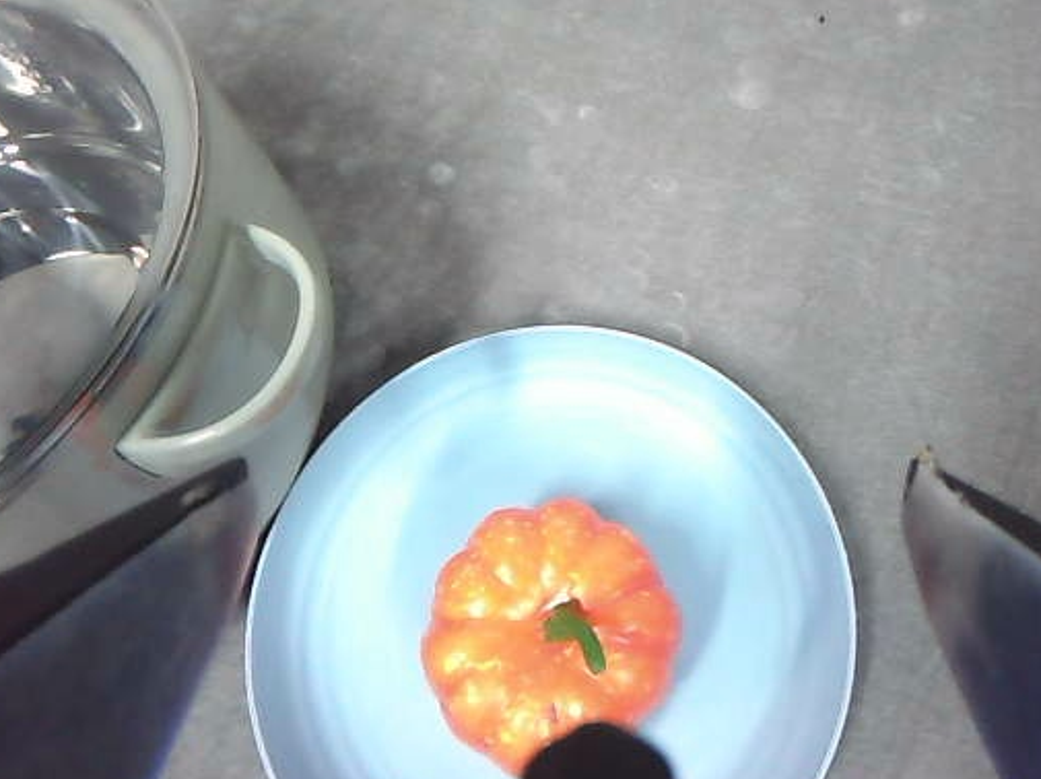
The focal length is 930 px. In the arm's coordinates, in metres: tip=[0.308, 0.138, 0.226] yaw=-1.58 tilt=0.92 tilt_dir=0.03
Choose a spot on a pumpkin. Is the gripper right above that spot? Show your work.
Pumpkin: pixel (549, 619)
Going straight down, the gripper lands at: (603, 670)
Offset right in the image ≈ -0.016 m
Offset up in the image ≈ 0.016 m
Image right, in the arm's axes = (cos(yaw), sin(yaw)) = (cos(-1.58), sin(-1.58)) = (-0.009, -1.000)
Image up, in the arm's axes = (-sin(yaw), cos(yaw)) = (1.000, -0.009)
Move = offset right × image right + offset up × image up = -0.016 × (-0.009, -1.000) + 0.016 × (1.000, -0.009) = (0.016, 0.016) m
New position = tip + move = (0.308, 0.138) + (0.016, 0.016) = (0.324, 0.154) m
Length of the move = √(0.016² + 0.016²) = 0.023 m
Lined up (within 0.02 m)? 0.023 ≥ 0.02, so no
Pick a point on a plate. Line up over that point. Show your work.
Plate: pixel (732, 472)
Going straight down, the gripper lands at: (603, 670)
Offset right in the image ≈ 0.047 m
Offset up in the image ≈ 0.078 m
Image right, in the arm's axes = (cos(yaw), sin(yaw)) = (cos(-1.58), sin(-1.58)) = (-0.009, -1.000)
Image up, in the arm's axes = (-sin(yaw), cos(yaw)) = (1.000, -0.009)
Move = offset right × image right + offset up × image up = 0.047 × (-0.009, -1.000) + 0.078 × (1.000, -0.009) = (0.078, -0.048) m
New position = tip + move = (0.308, 0.138) + (0.078, -0.048) = (0.386, 0.090) m
Length of the move = √(0.078² + (-0.048)²) = 0.092 m
Already lined up (within 0.02 m)? 0.092 ≥ 0.02, so no
